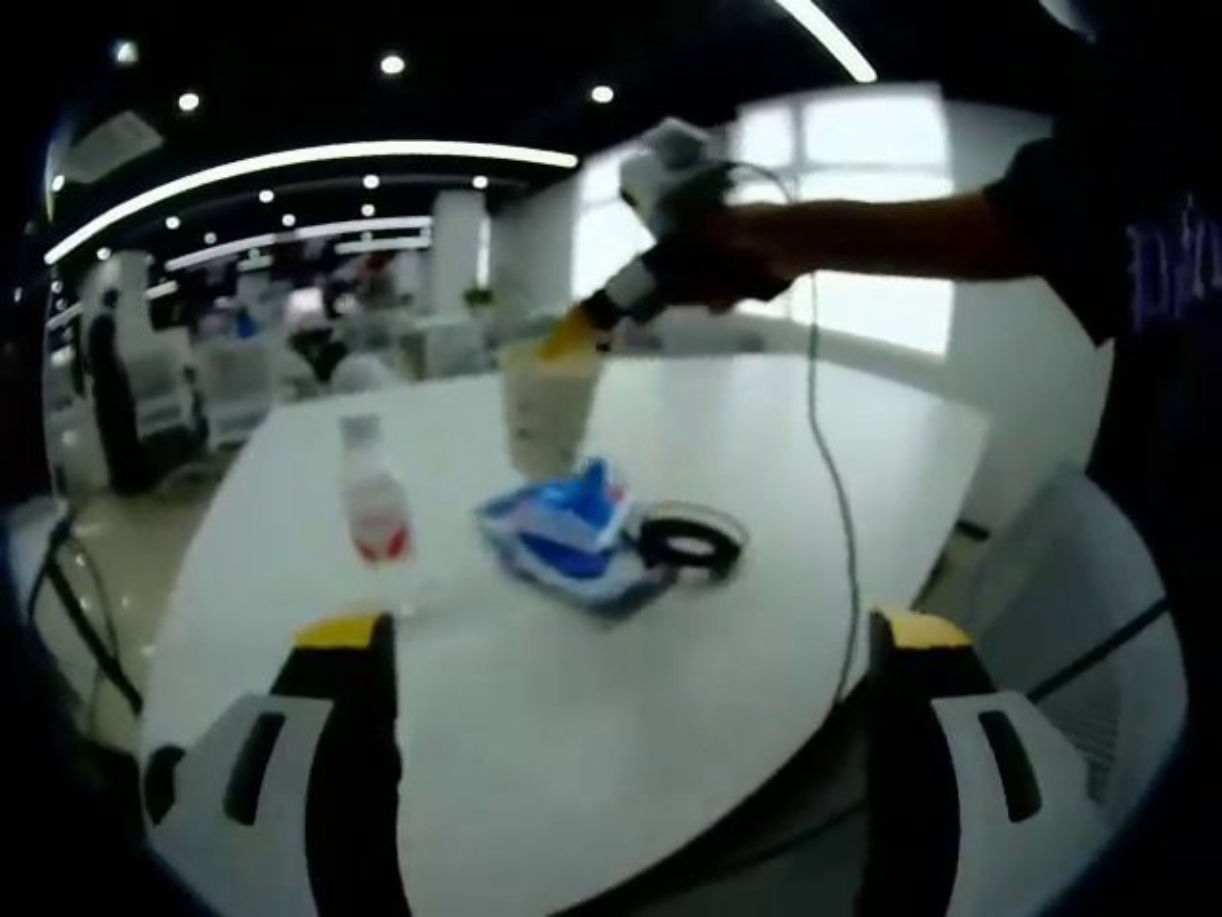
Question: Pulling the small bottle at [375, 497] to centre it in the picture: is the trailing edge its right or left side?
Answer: left

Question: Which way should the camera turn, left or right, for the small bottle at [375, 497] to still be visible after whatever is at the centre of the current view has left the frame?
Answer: left

